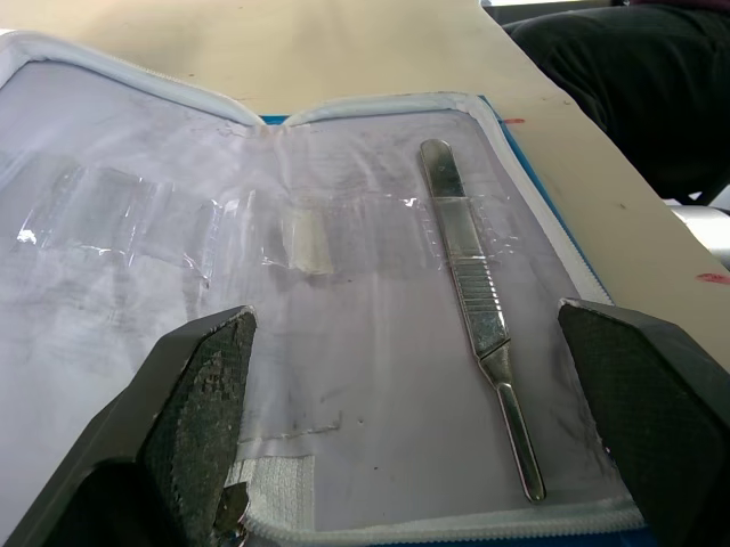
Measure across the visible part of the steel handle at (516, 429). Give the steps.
Actual size: about 2.2 cm
Edge pixels: (503, 383), (537, 500)
Size in the image = sqrt((537 - 503)^2 + (500 - 383)^2) = 122 px
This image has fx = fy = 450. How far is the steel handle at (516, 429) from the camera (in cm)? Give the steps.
Distance = focal length * actual size / size in the image = 450 * 2.2 / 122 = 8.1 cm
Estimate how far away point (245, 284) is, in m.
0.112
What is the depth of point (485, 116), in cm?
16.8
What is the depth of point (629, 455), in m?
0.073
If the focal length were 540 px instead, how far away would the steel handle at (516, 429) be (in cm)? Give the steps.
Distance = focal length * actual size / size in the image = 540 * 2.2 / 122 = 9.7 cm
